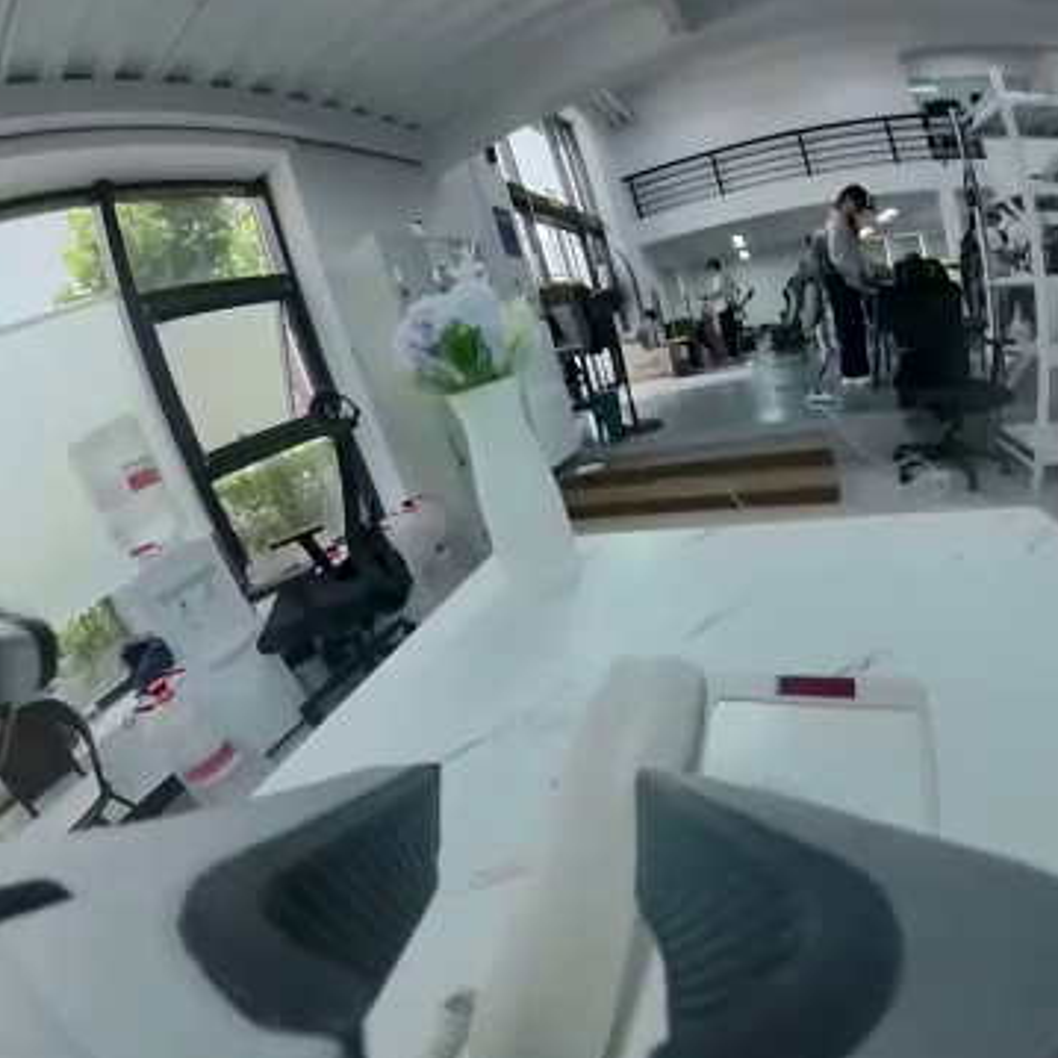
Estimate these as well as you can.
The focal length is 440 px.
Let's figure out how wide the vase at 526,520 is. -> Roughly 8.3 centimetres
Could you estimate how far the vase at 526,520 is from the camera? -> Roughly 47.4 centimetres
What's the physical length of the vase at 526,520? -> Roughly 23.2 centimetres
